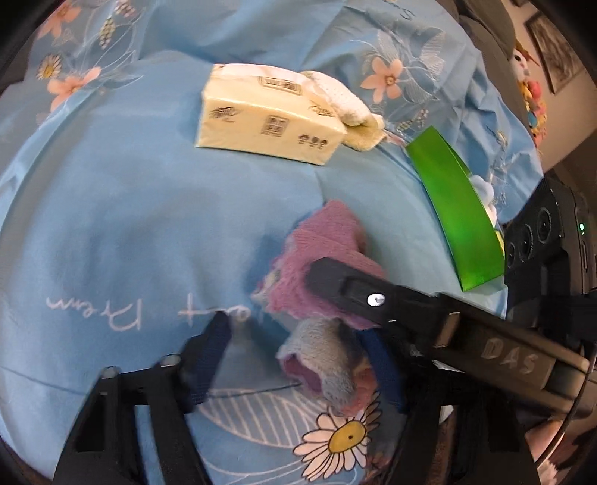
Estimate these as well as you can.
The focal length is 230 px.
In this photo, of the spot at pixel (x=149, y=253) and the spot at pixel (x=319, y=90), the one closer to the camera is the spot at pixel (x=149, y=253).
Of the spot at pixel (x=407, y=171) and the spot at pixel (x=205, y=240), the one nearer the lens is the spot at pixel (x=205, y=240).
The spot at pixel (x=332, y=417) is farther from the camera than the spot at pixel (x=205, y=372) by 43 mm.
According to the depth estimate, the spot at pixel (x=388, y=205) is 246 mm from the camera.
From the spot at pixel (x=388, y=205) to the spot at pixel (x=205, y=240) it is 202 mm.
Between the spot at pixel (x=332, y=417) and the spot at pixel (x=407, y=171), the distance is 351 mm.
